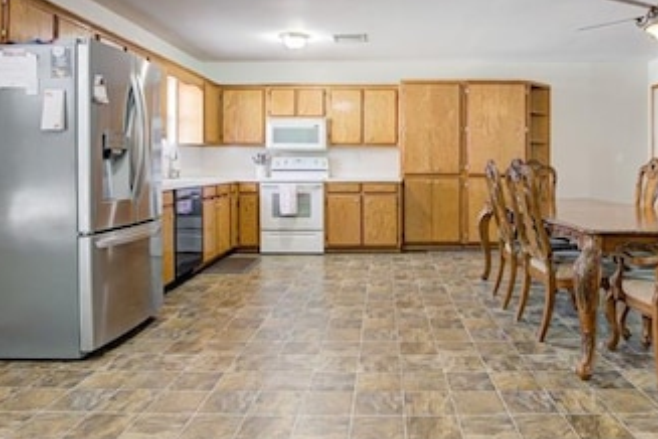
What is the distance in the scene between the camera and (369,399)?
7.97ft

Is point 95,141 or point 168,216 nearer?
point 95,141

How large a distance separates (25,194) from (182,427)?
1.59 metres

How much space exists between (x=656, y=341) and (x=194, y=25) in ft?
14.4

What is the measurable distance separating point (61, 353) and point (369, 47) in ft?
13.8

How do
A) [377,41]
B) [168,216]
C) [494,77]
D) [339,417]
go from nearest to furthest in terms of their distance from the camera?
1. [339,417]
2. [168,216]
3. [377,41]
4. [494,77]

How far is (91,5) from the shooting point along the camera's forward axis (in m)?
4.21

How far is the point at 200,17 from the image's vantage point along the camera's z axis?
14.9ft

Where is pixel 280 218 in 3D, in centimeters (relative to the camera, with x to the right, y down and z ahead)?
(-53, -4, 615)

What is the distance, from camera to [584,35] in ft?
16.3

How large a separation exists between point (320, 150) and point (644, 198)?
3761mm

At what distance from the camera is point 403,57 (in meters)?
6.21

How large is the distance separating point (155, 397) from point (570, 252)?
272 cm

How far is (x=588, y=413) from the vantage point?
221cm

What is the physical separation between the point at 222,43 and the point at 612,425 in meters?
4.95

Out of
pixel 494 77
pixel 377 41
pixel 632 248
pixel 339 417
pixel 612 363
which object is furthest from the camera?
pixel 494 77

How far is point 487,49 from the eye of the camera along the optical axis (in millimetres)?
5689

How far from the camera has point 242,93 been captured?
21.2ft

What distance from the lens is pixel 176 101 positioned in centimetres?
530

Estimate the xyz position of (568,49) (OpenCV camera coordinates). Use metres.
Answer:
(2.78, -1.97, 5.62)

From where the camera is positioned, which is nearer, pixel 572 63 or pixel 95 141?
pixel 95 141

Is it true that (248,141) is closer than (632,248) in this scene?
No

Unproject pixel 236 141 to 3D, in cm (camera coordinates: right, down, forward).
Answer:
(-113, -100, 660)
